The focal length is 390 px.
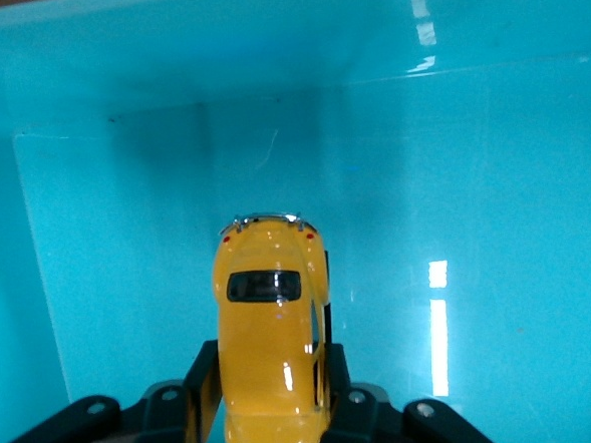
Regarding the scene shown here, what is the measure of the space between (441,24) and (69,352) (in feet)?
0.826

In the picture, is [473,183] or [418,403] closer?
[418,403]

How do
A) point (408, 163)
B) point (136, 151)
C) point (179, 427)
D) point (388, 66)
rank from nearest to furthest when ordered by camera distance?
point (179, 427), point (388, 66), point (408, 163), point (136, 151)

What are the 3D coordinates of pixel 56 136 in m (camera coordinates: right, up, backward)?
(-0.126, 0.045, -0.206)

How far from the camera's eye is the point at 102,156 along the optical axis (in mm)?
203

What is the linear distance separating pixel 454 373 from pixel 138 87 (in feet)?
0.652

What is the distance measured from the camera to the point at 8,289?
0.204 m

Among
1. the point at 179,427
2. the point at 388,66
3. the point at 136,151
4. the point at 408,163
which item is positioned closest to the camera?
the point at 179,427

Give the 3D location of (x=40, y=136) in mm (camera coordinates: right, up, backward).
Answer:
(-136, 45, -207)

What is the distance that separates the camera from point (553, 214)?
0.173 m

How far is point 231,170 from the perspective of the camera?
19.4cm

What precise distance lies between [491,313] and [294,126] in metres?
0.130

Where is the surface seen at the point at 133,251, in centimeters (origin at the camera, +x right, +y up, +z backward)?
(-8.7, -1.6, -21.0)

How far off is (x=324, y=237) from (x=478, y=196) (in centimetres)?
7.4

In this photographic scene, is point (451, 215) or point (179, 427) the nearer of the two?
point (179, 427)

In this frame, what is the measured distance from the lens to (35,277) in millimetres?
219

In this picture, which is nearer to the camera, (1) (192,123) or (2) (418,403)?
(2) (418,403)

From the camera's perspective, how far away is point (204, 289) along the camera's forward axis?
20.7 cm

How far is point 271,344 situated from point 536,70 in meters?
0.157

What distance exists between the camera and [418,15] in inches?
4.37

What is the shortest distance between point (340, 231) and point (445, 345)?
0.255 feet

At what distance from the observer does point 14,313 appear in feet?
0.679

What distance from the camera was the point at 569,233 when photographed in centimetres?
17.3
